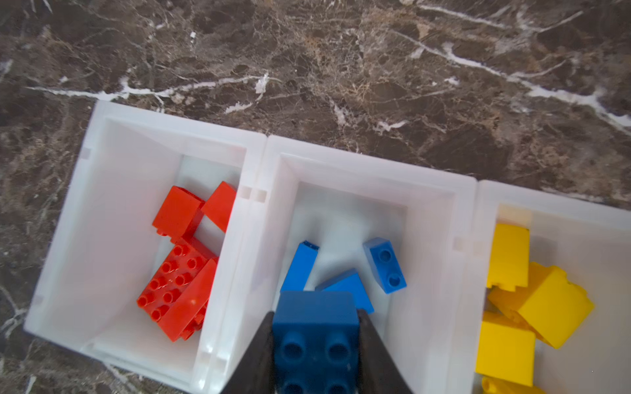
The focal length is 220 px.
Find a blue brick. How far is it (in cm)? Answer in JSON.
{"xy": [347, 282], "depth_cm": 17.6}
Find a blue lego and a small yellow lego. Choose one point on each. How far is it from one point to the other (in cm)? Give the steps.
Blue lego: pixel (378, 248), depth ≈ 15.7 cm
Small yellow lego: pixel (553, 305), depth ≈ 14.9 cm
Difference in the image plane ≈ 12.1 cm
Depth difference = 15.7 - 14.9 = 0.8 cm
Distance = sqrt(difference in the image plane^2 + depth difference^2) = sqrt(12.1^2 + 0.8^2) = 12.1 cm
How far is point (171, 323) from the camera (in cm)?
17.3
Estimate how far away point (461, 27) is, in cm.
21.3
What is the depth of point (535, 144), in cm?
19.5
